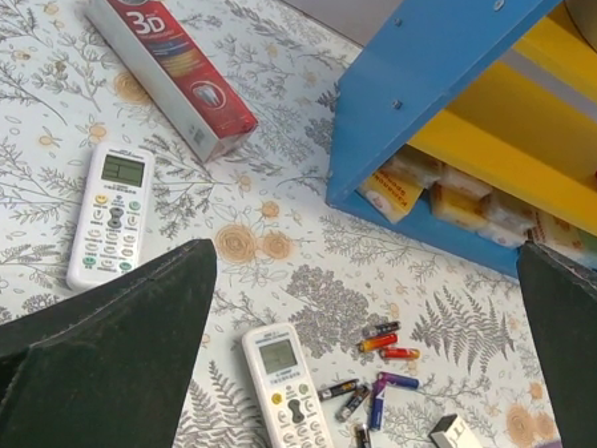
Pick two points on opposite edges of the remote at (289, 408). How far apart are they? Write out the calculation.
True span ≈ 4.5 cm
Edges: (264, 417), (317, 399)
Span in pixels = √((317 - 264)² + (417 - 399)²) = 56 px
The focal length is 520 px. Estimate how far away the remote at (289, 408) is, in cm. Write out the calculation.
Distance from the camera = focal length · true span / span in pixels = 520 · 4.5 / 56 = 41.8 cm
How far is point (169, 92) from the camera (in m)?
0.484
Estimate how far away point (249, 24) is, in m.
0.637
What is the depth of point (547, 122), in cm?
63.9
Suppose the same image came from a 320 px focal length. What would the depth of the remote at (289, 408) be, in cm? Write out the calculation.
Distance from the camera = focal length · true span / span in pixels = 320 · 4.5 / 56 = 25.7 cm
